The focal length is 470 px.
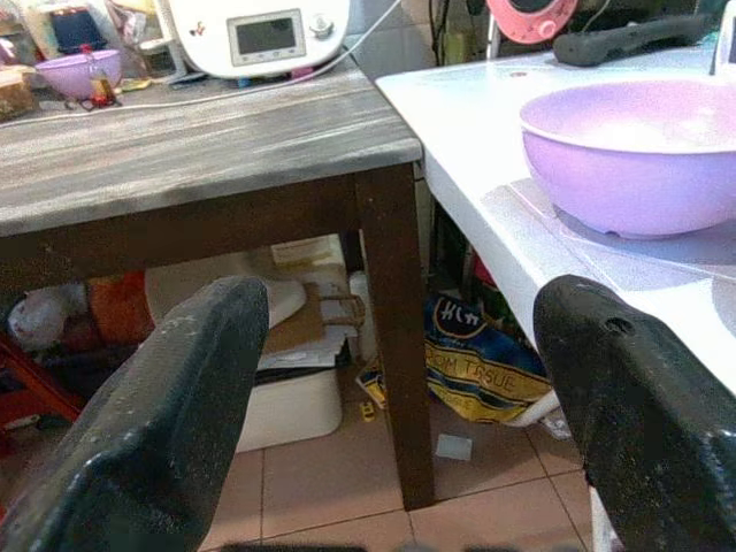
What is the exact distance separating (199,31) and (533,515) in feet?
3.218

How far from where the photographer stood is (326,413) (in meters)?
0.953

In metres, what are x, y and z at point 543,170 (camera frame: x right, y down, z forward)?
(0.092, -0.056, 0.250)

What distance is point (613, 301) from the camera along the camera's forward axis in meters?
0.082

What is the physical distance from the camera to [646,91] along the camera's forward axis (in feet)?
0.974

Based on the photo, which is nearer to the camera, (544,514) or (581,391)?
(581,391)

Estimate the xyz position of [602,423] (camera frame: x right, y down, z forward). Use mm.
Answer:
(37, 24, 75)

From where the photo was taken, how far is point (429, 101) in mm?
550

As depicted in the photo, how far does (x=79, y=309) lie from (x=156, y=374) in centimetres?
117.4

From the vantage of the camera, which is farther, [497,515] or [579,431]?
[497,515]

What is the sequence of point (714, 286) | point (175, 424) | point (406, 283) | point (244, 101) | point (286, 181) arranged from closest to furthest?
point (175, 424)
point (714, 286)
point (286, 181)
point (406, 283)
point (244, 101)

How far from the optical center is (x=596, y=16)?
69.3cm

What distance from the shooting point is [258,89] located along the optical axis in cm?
70.8

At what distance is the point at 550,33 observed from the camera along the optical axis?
2.194ft

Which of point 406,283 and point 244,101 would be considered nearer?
point 406,283

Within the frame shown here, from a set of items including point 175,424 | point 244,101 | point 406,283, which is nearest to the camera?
point 175,424

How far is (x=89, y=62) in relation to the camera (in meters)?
0.759

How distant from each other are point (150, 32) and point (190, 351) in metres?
0.995

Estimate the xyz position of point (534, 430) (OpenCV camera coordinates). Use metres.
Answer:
(0.333, 0.321, 0.962)

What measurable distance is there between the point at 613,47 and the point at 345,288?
0.634m

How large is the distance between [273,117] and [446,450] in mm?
713

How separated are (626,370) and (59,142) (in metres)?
0.713

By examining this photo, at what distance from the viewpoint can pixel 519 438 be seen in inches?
37.45
